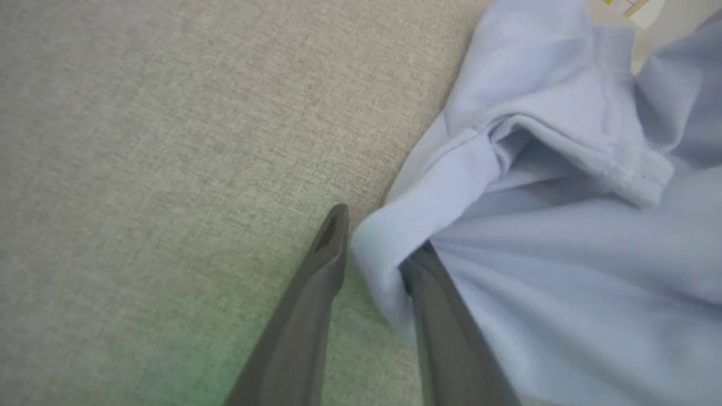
- If I'm looking through this camera, how far away is pixel (230,156)?
- roughly 107 mm
- How far is pixel (210,290) from me, looking through this camera?
- roughly 93 mm
- Distance of pixel (192,173) from the lens?
- roughly 102 mm
- What's the camera's distance to pixel (83,286)?
- roughly 86 mm
- Checking: how far is pixel (83,286) from pixel (210,290)?
- roughly 40 mm
- How far is pixel (230,156) from pixel (190,351)?
- roughly 69 mm
- How much further away from here is pixel (253,45) than pixel (190,351)?
- roughly 36 mm
